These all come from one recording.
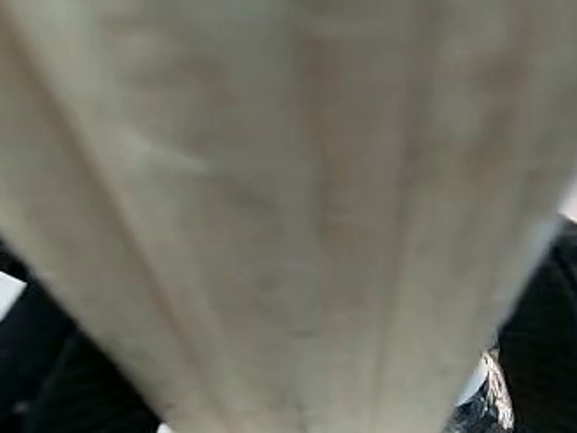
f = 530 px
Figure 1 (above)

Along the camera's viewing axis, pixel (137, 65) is 40 mm out.
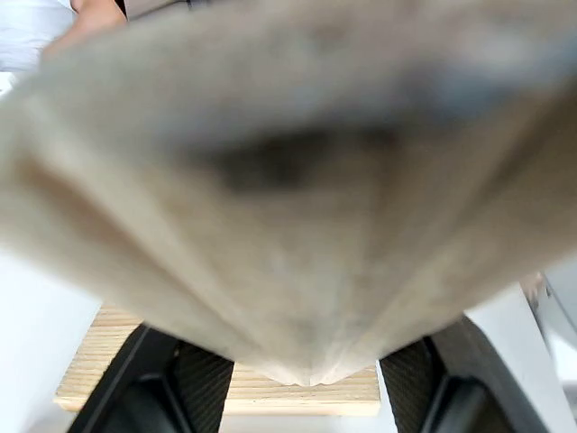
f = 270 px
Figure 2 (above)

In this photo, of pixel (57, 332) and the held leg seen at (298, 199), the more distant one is pixel (57, 332).
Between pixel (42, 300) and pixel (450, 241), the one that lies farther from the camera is pixel (42, 300).
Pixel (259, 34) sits 49 mm from the camera.
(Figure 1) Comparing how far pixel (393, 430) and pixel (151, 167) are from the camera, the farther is pixel (393, 430).
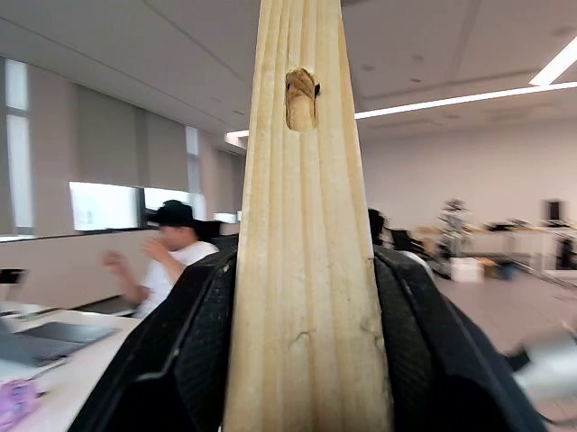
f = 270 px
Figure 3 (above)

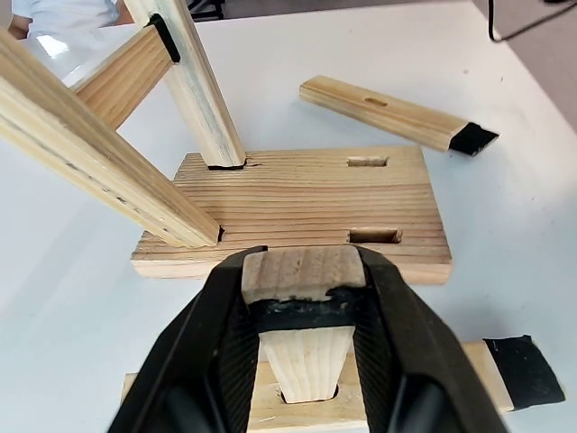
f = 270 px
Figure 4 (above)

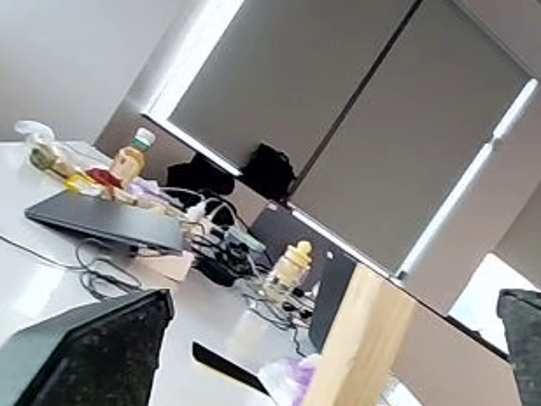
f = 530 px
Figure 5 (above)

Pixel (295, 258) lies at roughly 1378 mm from the camera.
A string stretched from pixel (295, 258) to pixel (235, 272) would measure 168 mm.
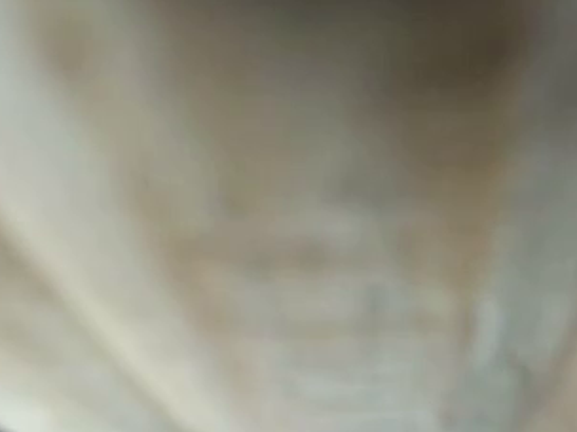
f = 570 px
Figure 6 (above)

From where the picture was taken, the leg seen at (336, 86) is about 36 mm away.
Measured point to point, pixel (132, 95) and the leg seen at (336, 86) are 14 mm apart.
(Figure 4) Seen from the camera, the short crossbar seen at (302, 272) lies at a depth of 70 mm.
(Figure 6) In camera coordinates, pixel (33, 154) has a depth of 43 mm.
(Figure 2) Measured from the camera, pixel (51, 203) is 50 mm away.
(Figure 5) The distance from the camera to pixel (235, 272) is 1419 mm.
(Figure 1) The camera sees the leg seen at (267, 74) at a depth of 40 mm.
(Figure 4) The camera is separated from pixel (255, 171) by 265 mm.
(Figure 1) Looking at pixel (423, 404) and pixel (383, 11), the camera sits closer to pixel (383, 11).
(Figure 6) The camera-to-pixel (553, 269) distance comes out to 40 mm.
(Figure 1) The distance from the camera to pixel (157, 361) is 64 mm.
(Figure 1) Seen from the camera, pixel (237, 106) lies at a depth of 41 mm.
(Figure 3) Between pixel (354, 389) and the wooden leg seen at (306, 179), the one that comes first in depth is pixel (354, 389).
